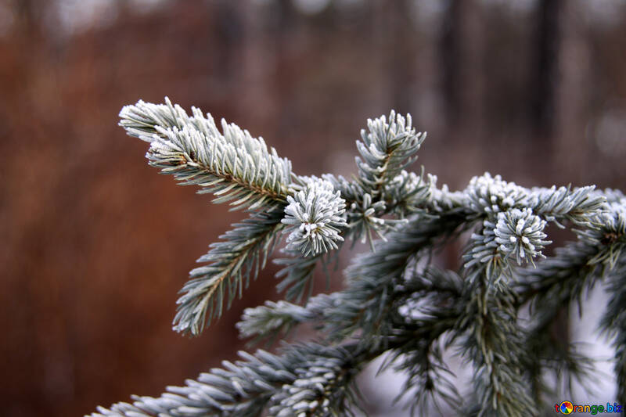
the surface at (364,292)–the frozen evergreen sprig at (209,154) distance: 149 mm
depth to the surface at (364,292): 349 mm
viewer distance to the frozen evergreen sprig at (209,154): 268 mm
straight-line distance the surface at (370,339) to the surface at (422,289): 57 mm
measured depth of the surface at (422,289): 362 mm
sensor-to-surface at (239,230) distance: 301 mm
the surface at (370,339) camera distance: 332 mm
